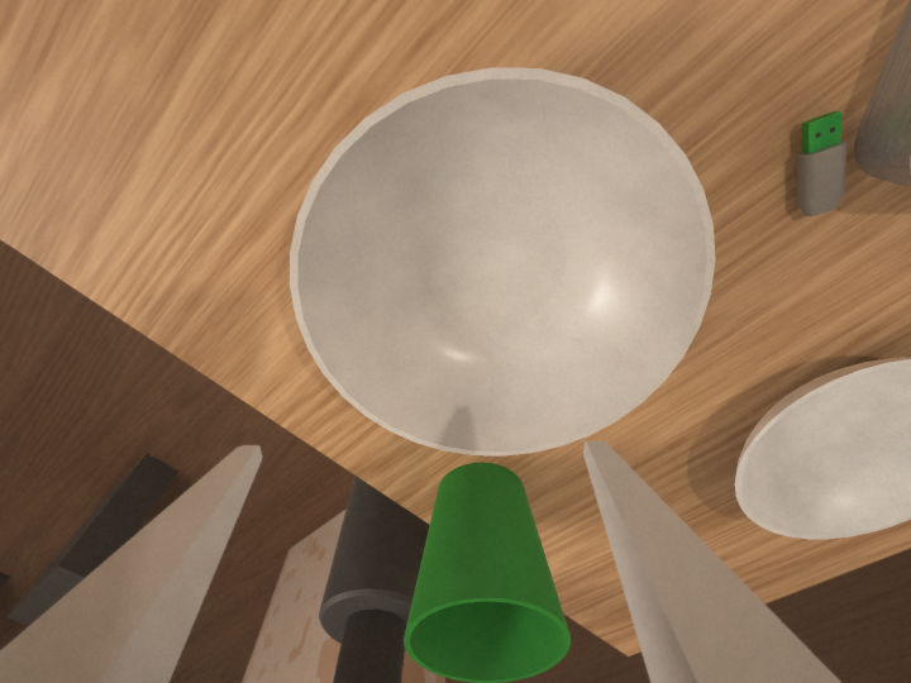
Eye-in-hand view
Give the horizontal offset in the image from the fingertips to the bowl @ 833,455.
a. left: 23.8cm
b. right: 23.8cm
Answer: b
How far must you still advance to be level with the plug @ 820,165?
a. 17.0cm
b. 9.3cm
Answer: b
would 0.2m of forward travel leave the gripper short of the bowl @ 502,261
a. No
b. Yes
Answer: a
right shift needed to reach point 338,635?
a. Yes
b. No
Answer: b
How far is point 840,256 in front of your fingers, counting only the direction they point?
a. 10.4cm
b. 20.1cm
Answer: a
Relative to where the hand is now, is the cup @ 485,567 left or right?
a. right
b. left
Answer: a
